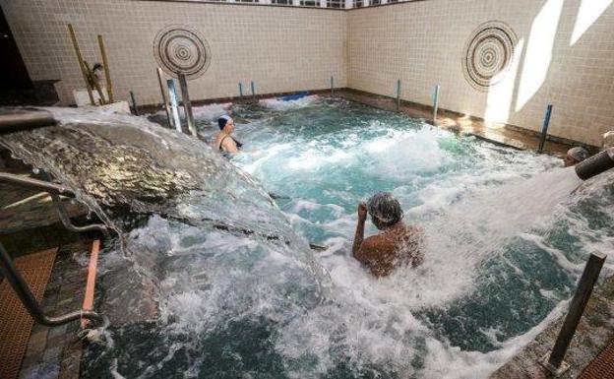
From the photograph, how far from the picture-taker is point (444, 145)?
24.5 feet

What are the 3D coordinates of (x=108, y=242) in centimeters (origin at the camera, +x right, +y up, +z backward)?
(-229, -61, -363)

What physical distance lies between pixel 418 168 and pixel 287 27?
9082 millimetres

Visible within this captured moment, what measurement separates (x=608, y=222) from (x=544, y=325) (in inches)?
110

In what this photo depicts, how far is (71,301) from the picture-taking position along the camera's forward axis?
272cm

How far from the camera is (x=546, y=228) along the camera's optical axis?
4.21m

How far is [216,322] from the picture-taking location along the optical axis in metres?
2.89

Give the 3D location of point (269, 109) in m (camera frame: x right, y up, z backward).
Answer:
(-1.37, 2.89, -11.41)

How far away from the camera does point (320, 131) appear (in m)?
9.05

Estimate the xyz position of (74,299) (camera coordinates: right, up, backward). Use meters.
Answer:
(-2.03, -0.96, -2.75)

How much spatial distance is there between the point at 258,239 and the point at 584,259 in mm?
3755

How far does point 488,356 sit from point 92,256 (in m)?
3.82

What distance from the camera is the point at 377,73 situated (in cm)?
1260

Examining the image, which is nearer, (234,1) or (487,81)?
(487,81)

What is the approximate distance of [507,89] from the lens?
812 cm

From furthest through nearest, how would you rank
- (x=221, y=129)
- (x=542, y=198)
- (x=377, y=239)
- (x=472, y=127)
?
1. (x=472, y=127)
2. (x=221, y=129)
3. (x=542, y=198)
4. (x=377, y=239)

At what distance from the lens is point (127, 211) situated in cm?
416

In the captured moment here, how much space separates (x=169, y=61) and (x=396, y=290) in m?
11.2

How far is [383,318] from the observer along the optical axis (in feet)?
9.63

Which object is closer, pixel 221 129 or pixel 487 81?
pixel 221 129

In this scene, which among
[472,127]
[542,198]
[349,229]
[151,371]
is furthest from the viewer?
[472,127]

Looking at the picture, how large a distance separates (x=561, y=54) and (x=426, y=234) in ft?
20.9

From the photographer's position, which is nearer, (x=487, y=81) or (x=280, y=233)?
(x=280, y=233)
